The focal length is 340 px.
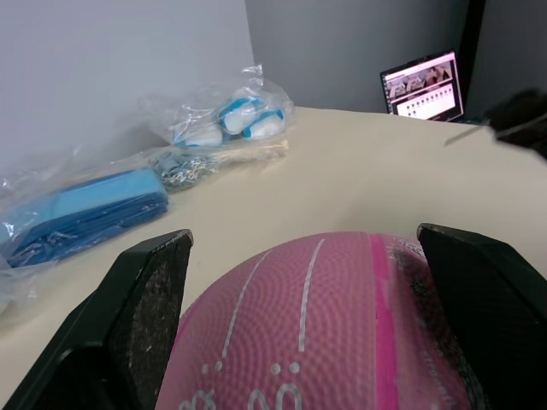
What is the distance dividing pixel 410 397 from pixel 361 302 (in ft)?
0.071

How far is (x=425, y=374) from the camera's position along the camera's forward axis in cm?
7.1

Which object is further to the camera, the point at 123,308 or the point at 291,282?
the point at 291,282

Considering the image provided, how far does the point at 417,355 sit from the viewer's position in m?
0.074

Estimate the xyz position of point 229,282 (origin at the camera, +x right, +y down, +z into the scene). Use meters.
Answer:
(-0.014, 0.026, 0.107)

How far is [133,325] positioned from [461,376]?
0.069 meters

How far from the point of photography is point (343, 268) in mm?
93

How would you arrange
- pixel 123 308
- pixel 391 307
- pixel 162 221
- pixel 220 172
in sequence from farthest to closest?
pixel 220 172 > pixel 162 221 > pixel 391 307 > pixel 123 308

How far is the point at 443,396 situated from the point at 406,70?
36.59 inches

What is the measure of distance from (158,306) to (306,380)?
1.41 inches

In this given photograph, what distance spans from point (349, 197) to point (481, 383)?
0.360 m

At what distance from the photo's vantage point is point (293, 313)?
0.265ft

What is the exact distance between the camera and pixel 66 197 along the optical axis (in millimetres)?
409

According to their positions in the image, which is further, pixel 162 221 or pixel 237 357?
pixel 162 221

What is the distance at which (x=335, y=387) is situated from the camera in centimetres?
6.7

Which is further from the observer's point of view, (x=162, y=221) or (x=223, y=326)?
(x=162, y=221)

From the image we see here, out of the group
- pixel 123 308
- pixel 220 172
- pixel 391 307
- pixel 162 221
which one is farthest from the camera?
pixel 220 172

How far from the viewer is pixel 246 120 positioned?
0.592 meters

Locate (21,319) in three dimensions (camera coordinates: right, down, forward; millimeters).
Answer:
(-248, 117, 328)

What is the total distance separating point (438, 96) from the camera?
3.007ft

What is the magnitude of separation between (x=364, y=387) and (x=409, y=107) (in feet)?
3.055

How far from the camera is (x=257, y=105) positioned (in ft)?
1.959

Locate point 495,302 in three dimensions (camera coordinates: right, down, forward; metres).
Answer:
(0.044, 0.020, 0.066)
